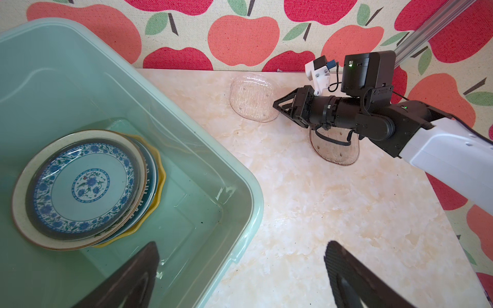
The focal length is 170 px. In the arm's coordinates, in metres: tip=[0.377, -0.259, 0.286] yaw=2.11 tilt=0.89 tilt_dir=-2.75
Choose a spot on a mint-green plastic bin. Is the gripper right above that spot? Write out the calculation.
Mint-green plastic bin: at (250, 192)
Where the gripper would land: (224, 240)
Offset right in the picture ≈ 0.025 m
Offset up in the picture ≈ 0.046 m
Picture right, in the arm's axes = (cos(yaw), sin(yaw)) = (cos(2.11), sin(2.11)) = (-0.513, 0.858)
Picture up, in the arm's axes = (-sin(yaw), cos(yaw)) = (-0.858, -0.513)
Move = offset right * picture right + offset up * picture up = 0.025 * (-0.513, 0.858) + 0.046 * (-0.858, -0.513) = (-0.052, -0.002) m
Goal = tip + move = (0.377, -0.259) + (-0.052, -0.002) = (0.325, -0.261) m
Length of the move = sqrt((-0.052)^2 + (-0.002)^2) = 0.052 m
Lined up (within 0.02 m)? 0.052 >= 0.02, so no
